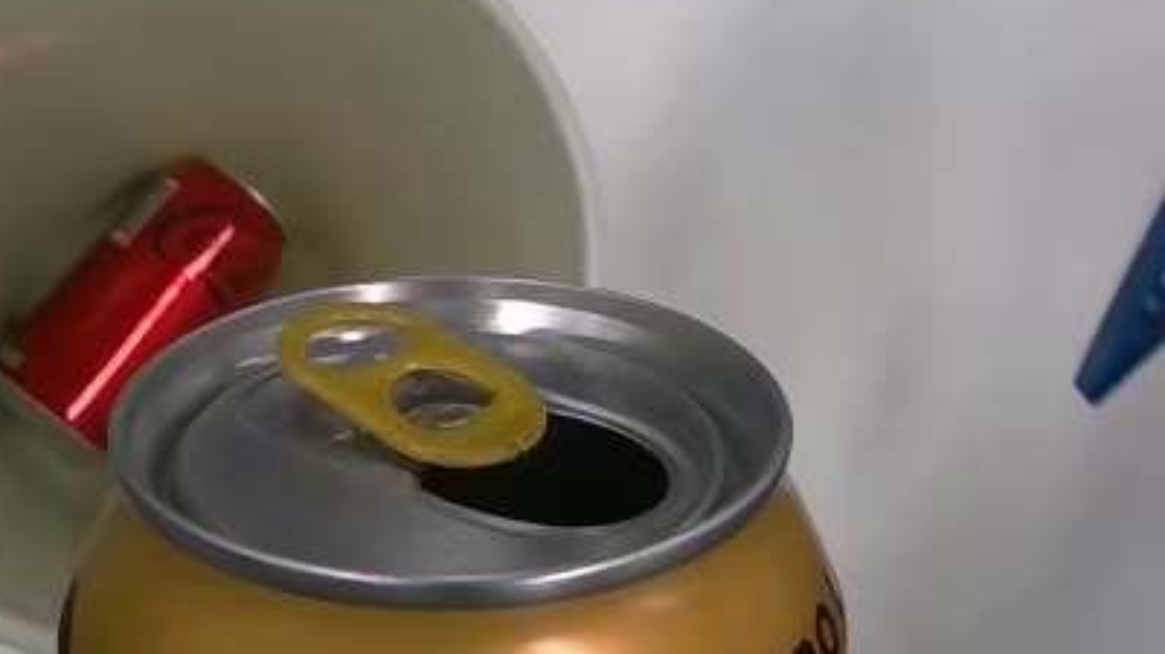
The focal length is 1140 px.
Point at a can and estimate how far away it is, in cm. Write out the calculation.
Pixel: (190, 245)
Opposite edges: (38, 421), (247, 186)
Apparent size = sqrt((247 - 38)**2 + (421 - 186)**2) = 314 px
Actual size ~ 12.0 cm
Distance from the camera = focal length * actual size / apparent size = 1140 * 12.0 / 314 = 43.6 cm
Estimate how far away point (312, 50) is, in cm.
36.6
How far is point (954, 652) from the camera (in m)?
0.567
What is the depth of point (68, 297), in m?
0.414
